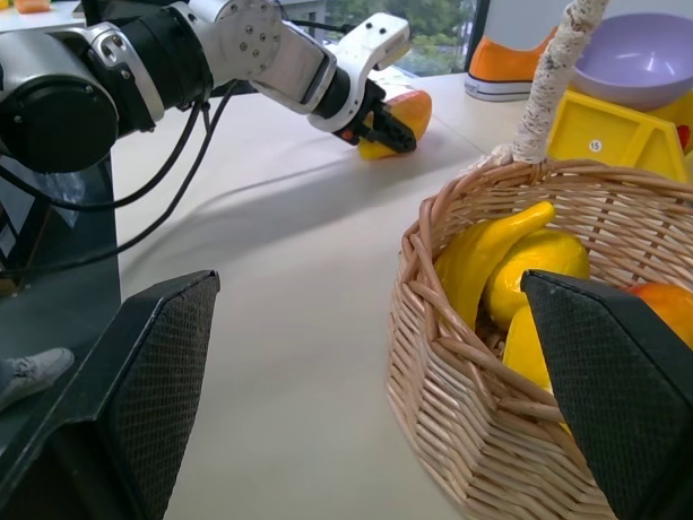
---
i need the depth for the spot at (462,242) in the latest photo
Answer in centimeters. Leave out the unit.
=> 26.2
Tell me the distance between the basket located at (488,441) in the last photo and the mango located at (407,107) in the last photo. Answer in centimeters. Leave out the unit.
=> 36.6
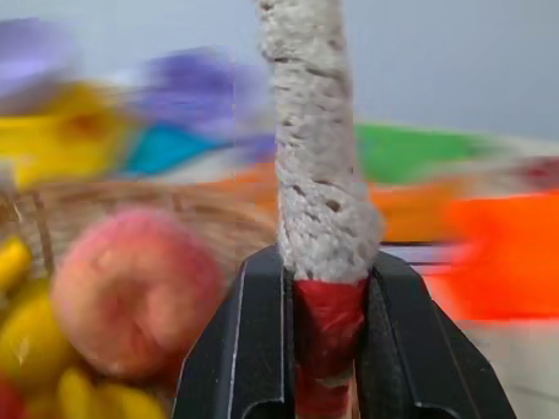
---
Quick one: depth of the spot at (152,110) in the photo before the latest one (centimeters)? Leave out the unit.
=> 28.0
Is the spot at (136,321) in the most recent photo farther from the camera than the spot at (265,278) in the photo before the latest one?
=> no
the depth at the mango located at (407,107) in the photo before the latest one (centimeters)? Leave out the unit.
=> 45.8
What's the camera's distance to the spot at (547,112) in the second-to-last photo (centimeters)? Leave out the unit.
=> 23.9
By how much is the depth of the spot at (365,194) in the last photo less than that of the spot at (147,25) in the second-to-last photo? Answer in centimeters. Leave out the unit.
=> 19.1
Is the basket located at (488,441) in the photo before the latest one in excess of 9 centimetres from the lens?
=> yes
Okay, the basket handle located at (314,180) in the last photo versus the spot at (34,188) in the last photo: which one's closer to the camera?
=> basket handle located at (314,180) in the last photo
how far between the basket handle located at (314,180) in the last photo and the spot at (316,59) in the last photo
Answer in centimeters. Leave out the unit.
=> 1.8
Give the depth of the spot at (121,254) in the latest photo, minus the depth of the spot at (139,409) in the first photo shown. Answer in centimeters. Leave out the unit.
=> 11.3
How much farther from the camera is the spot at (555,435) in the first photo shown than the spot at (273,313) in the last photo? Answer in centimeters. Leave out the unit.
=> 7.9
